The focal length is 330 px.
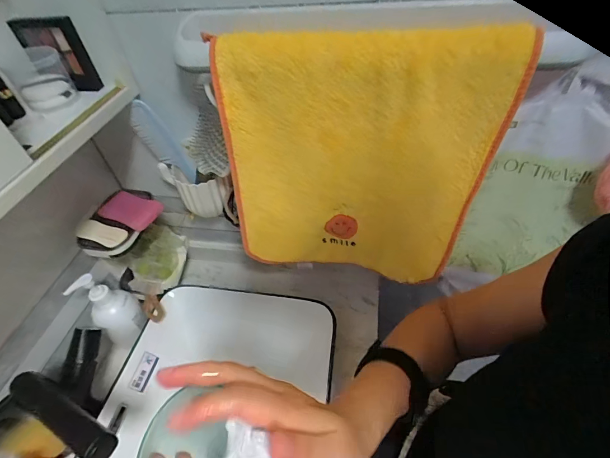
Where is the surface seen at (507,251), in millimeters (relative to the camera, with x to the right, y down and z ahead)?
(284, 32, 463)

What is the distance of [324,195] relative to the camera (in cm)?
46.0

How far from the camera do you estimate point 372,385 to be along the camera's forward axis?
0.280 m

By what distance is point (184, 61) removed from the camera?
375mm

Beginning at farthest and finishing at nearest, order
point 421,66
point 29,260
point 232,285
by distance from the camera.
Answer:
point 232,285, point 29,260, point 421,66

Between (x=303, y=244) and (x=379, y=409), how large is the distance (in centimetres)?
30.2

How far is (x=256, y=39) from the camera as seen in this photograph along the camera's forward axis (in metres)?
0.330

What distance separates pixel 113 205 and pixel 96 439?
1.108 feet

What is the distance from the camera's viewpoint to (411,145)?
379 millimetres

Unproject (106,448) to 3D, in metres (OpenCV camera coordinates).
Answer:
(-0.193, 0.212, 0.321)

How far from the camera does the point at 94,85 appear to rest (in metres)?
0.424

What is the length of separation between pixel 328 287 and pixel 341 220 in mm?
190

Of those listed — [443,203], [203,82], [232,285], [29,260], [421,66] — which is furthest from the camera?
[232,285]

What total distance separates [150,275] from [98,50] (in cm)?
34.1

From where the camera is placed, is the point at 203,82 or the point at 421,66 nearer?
the point at 421,66

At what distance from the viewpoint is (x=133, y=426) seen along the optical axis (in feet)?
1.631

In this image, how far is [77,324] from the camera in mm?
535

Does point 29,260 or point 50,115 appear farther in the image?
point 29,260

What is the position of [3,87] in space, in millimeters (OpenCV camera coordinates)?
(-334, -156, 367)

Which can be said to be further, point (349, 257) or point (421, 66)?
point (349, 257)

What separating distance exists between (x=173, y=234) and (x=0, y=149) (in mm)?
350

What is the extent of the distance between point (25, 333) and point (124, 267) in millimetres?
172

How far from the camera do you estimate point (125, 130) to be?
20.52 inches
